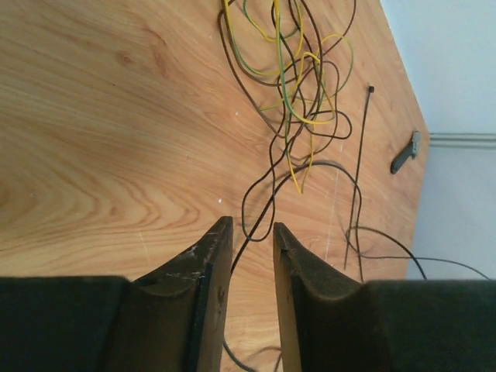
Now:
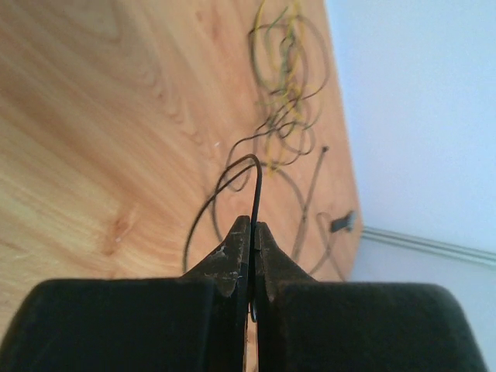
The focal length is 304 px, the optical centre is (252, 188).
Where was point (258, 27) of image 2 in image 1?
[229, 1]
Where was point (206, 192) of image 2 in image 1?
hidden
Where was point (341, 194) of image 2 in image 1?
[398, 124]
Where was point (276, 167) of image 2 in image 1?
[309, 162]
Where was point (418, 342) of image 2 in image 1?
on the gripper
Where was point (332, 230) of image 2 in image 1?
[393, 171]
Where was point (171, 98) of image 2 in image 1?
[132, 201]
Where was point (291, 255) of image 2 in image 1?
[350, 232]
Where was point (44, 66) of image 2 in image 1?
out of view
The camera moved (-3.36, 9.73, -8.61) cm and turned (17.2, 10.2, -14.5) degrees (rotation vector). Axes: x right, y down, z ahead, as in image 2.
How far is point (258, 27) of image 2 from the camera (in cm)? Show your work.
Match in image 1: (229, 1)
Lens distortion: small
Corrected for the turn = (229, 1) rotated by (-17.2, -10.2, 14.5) degrees = (212, 101)
Parallax in y = 101 - 27 = 74 px
Pixels from centre = 101 - 188 = -87 px
Depth = (focal length × move down - pixels from centre × move ahead) / parallax = (304 × 9.73 - (-87) × (-8.61)) / 74 = (2957.92 - 749.07) / 74 = 2208.85 / 74 = 29.8 cm
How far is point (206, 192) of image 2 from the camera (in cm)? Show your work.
Match in image 1: hidden, so can't triangulate
Depth ≈ 27.3 cm
